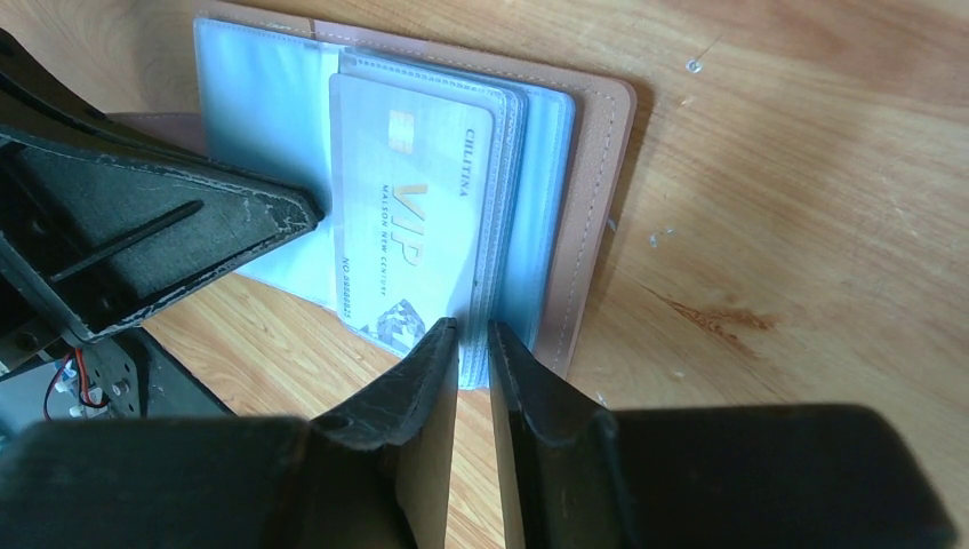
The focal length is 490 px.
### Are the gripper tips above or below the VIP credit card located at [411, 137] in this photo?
below

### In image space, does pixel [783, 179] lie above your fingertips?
yes

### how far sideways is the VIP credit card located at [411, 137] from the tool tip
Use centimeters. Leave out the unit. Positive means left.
1.2

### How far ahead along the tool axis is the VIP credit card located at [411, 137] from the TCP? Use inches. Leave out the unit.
1.2

